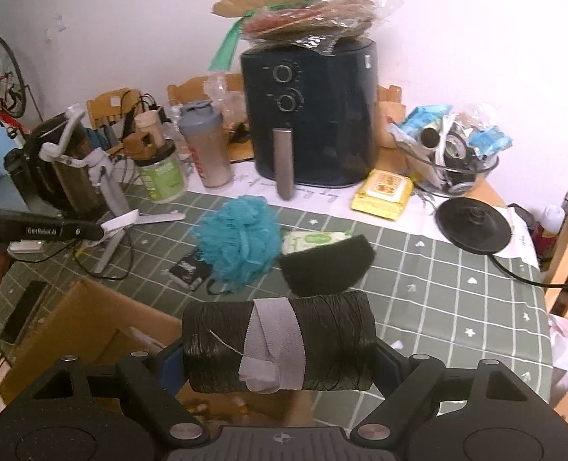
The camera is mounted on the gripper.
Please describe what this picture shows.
A gripper holds a dark wrapped roll with a pale band above an open cardboard box, in front of a cluttered table covered with a checked cloth.
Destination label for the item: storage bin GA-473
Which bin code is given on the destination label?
GA-473
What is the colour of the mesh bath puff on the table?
Teal blue
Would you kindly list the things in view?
In view are a wrapped roll, a cardboard box, a mesh puff, an air fryer, a shaker bottle, a yellow packet, a filled bowl, a round black disc and wooden chairs.
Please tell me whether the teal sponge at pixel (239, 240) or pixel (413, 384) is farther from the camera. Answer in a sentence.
The teal sponge at pixel (239, 240) is farther.
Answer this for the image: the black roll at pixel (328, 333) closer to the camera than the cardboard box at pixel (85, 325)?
yes
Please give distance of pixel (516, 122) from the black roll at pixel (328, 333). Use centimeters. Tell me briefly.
Close to 84.9 centimetres.
